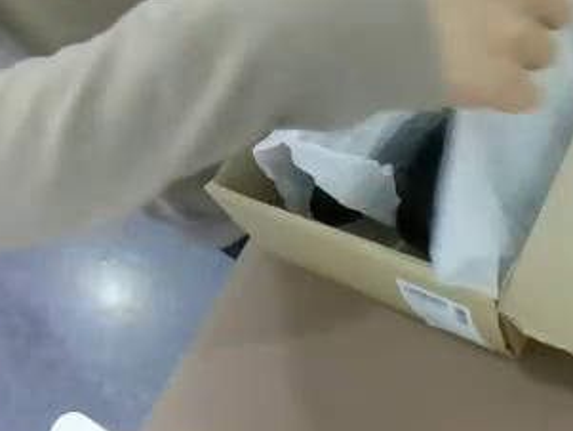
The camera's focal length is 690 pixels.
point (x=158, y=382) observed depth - 167.4 cm
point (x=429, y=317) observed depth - 45.8 cm
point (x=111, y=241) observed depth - 193.8 cm
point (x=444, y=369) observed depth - 46.7 cm
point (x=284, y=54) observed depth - 26.5 cm
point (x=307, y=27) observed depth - 26.2 cm
